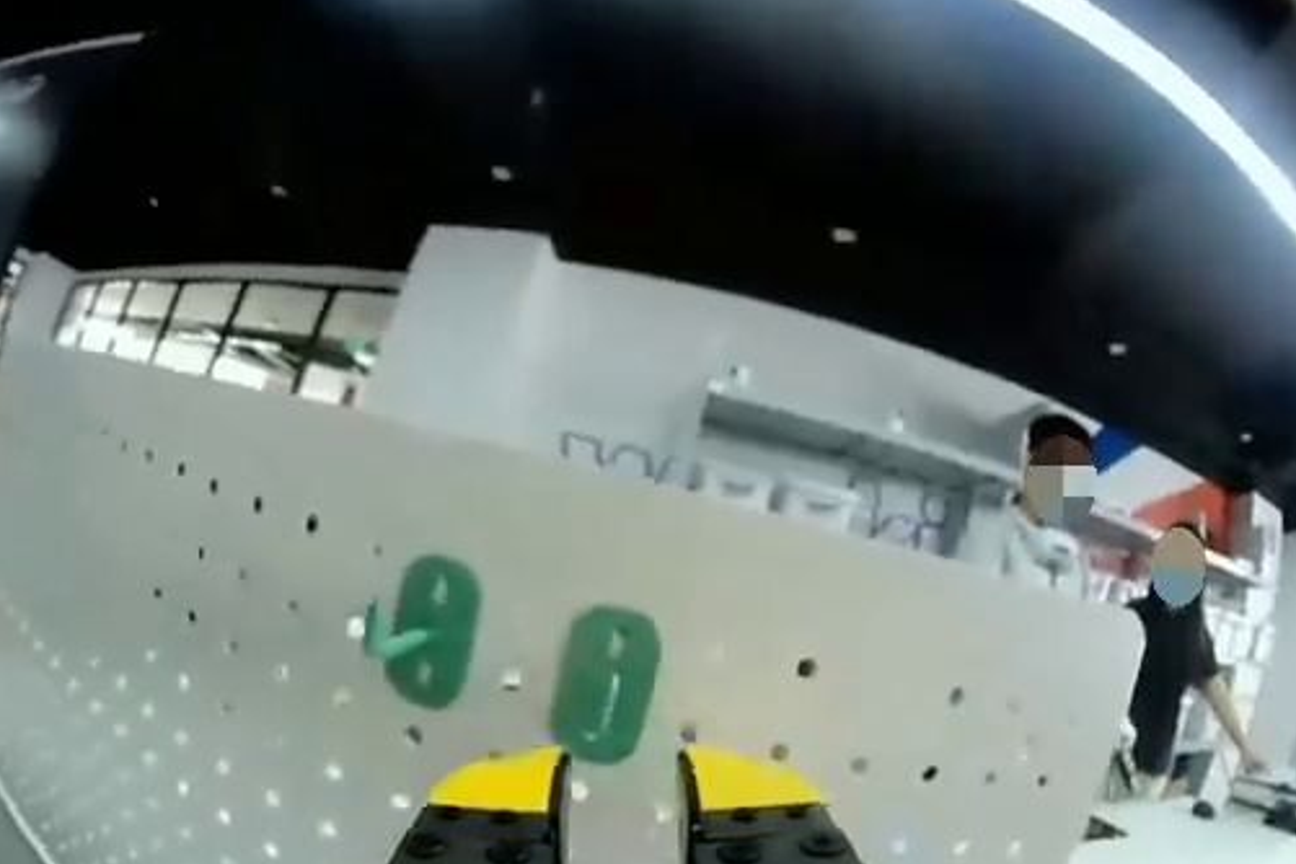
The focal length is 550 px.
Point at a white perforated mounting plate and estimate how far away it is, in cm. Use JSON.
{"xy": [174, 632], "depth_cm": 15.7}
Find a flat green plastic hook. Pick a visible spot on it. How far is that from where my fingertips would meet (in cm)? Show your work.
Where the fingertips would meet: pixel (669, 718), depth ≈ 12.8 cm
Flat green plastic hook: pixel (606, 681), depth ≈ 14.4 cm
Forward = object depth - fingertip depth = 14.4 - 12.8 = 1.6 cm
Right of the fingertips ≈ -1.6 cm
Down from the fingertips ≈ -0.4 cm
Total distance = sqrt(forward^2 + right^2 + down^2) = sqrt(1.6^2 + (-1.6)^2 + (-0.4)^2) = 2.3 cm
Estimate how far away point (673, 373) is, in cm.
264.5
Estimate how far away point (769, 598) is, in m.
0.144
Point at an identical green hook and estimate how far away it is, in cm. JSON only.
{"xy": [412, 640], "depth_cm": 14.6}
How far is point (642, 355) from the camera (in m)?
2.675
